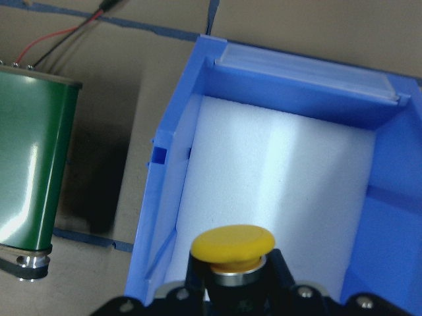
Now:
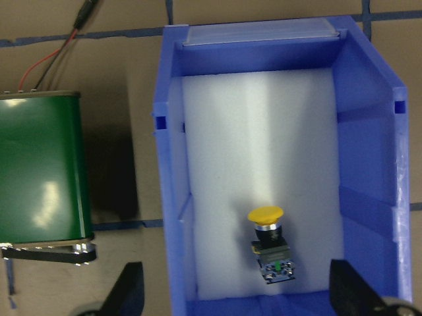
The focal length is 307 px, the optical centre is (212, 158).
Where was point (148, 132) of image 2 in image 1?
[147, 144]
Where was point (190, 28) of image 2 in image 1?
[227, 45]
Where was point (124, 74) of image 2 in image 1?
[140, 73]
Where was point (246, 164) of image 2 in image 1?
[248, 214]
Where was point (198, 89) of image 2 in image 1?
[218, 114]
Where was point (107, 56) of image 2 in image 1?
[127, 48]
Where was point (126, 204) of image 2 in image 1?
[101, 217]
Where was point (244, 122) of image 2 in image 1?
[260, 166]
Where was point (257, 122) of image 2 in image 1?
[274, 170]
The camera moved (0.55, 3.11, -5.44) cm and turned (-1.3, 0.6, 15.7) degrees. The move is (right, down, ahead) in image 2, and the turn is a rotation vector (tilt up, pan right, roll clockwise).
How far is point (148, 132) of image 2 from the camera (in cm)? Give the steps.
Match in image 1: (147, 144)
Lens distortion: small
Without the rotation = (147, 144) rotated by (1.3, -0.6, -15.7) degrees = (141, 156)
Parallax in y = 156 − 132 = 24 px
Pixels from centre = 156 − 158 = -2 px
Depth = (focal length × move down − pixels from centre × move ahead) / parallax = (307 × 3.11 − (-2) × (-5.44)) / 24 = (954.77 − 10.88) / 24 = 943.89 / 24 = 39.3 cm
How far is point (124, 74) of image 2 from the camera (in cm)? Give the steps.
Match in image 1: (140, 73)
Lens distortion: small
Without the rotation = (140, 73) rotated by (1.3, -0.6, -15.7) degrees = (115, 89)
Parallax in y = 89 − 74 = 15 px
Pixels from centre = 89 − 158 = -69 px
Depth = (focal length × move down − pixels from centre × move ahead) / parallax = (307 × 3.11 − (-69) × (-5.44)) / 15 = (954.77 − 375.36) / 15 = 579.41 / 15 = 38.6 cm
